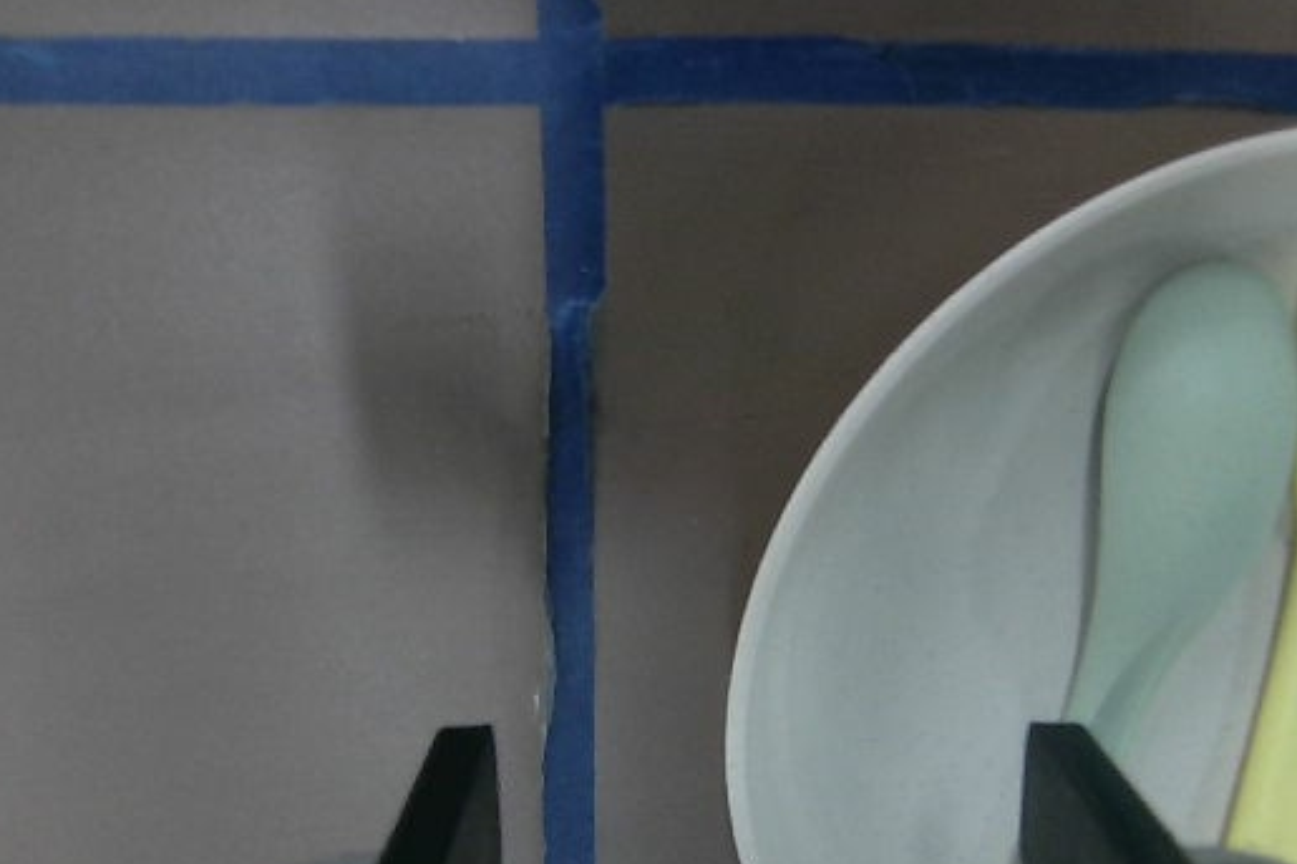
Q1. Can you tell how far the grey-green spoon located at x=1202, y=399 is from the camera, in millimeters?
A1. approximately 196 millimeters

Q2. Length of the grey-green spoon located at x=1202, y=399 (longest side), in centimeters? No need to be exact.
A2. approximately 7 centimeters

